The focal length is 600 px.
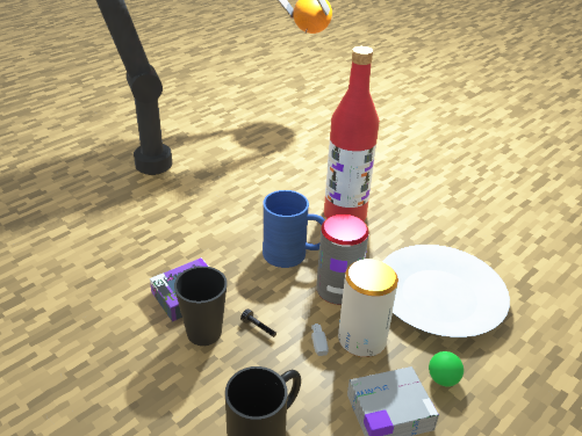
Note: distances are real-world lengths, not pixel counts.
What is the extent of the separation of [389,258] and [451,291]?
0.338 ft

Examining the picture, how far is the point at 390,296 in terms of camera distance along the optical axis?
74.4 centimetres

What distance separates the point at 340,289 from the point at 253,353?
0.15 metres

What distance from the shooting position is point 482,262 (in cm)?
93.5

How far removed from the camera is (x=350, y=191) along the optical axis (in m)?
0.98

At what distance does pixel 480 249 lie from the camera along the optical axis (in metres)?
0.99

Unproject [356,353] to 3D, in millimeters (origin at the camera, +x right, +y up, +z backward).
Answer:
(86, -178, -800)

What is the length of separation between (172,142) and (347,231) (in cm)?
55.2

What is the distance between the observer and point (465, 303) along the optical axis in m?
0.89

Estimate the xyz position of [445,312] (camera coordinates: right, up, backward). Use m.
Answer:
(0.221, -0.135, -0.872)

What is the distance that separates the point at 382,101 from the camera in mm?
1410

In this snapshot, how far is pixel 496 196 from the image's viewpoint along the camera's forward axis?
1.11 m

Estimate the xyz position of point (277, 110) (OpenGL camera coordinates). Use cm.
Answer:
(-3.2, 24.5, -135.8)

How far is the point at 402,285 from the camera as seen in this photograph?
912mm

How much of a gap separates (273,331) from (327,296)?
10.1 centimetres

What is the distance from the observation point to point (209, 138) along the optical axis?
4.099 feet
